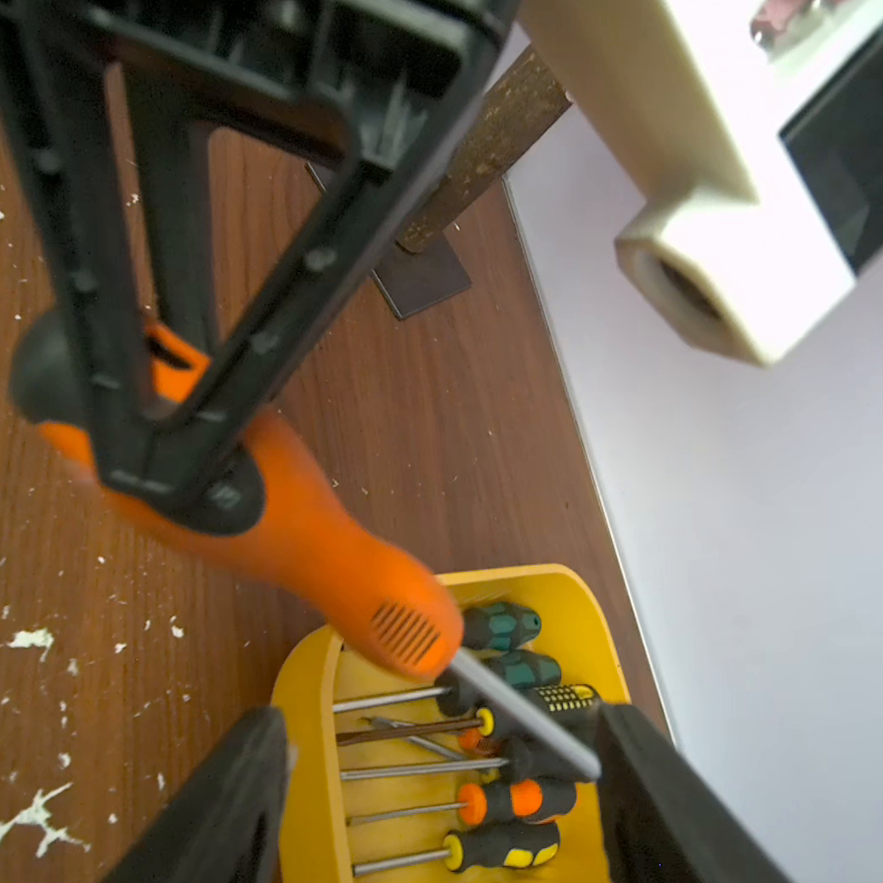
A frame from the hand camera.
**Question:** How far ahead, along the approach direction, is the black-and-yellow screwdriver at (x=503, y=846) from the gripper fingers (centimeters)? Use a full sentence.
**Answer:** In the gripper's forward direction, the gap from the tips to the black-and-yellow screwdriver at (x=503, y=846) measures 12.8 cm.

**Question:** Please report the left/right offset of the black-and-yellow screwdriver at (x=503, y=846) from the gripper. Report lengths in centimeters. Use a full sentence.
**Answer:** Measured left/right from the fingertips, the black-and-yellow screwdriver at (x=503, y=846) sits 4.1 cm to the right.

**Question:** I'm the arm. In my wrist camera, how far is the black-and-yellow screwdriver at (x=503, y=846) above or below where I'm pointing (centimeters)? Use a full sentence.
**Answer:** The tool-frame vertical offset from the gripper line to the black-and-yellow screwdriver at (x=503, y=846) comes out to 26.2 cm down.

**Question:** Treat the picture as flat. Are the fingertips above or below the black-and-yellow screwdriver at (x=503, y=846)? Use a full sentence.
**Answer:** In the picture, the fingertips are above the black-and-yellow screwdriver at (x=503, y=846).

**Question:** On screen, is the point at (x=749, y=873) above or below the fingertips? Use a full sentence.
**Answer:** In the image, the point at (x=749, y=873) is below the fingertips.

